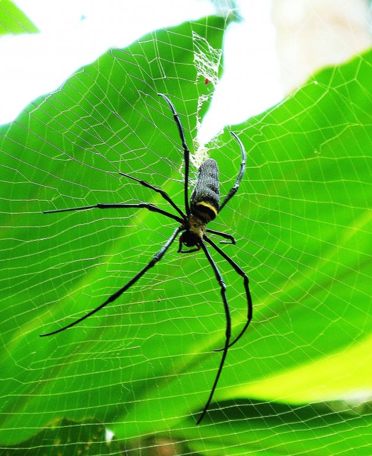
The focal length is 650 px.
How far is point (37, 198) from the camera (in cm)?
24.5
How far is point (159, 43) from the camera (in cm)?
24.4
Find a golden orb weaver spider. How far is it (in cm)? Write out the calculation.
Location: (189, 233)
Opposite edges: (165, 95), (198, 422)
Apparent span = sqrt((198 - 165)^2 + (422 - 95)^2) = 329 px
Physical span: about 13.8 cm
Depth = focal length * physical span / apparent span = 650 * 13.8 / 329 = 27.3 cm
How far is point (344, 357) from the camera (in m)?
0.253
